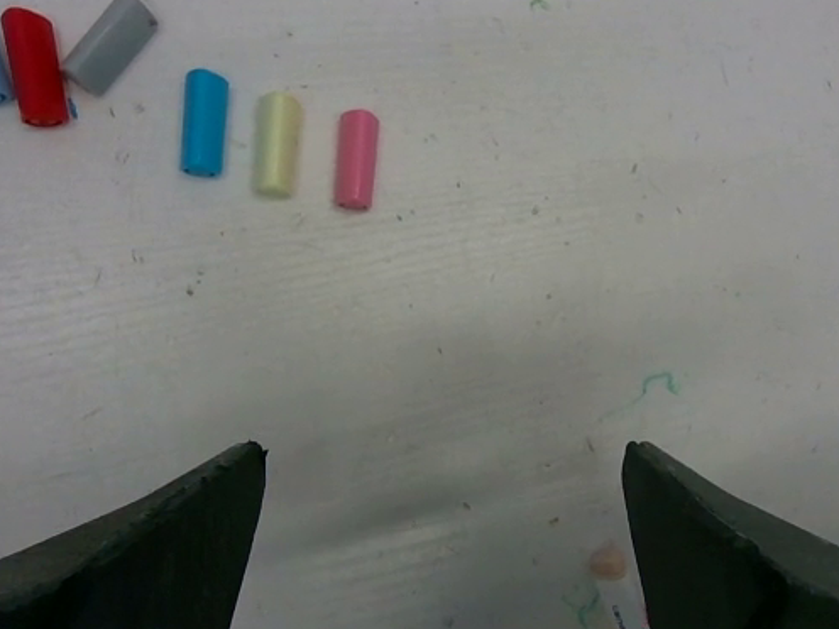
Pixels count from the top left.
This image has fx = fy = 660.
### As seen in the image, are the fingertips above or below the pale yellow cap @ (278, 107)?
below

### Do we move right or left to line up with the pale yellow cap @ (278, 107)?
left

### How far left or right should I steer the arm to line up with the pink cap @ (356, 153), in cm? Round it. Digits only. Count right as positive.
-3

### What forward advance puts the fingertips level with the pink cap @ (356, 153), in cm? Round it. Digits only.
11

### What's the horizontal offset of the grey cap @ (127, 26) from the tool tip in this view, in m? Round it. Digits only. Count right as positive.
-0.10

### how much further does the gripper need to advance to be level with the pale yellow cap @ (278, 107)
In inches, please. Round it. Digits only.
4

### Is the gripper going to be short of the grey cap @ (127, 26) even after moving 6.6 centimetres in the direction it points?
yes

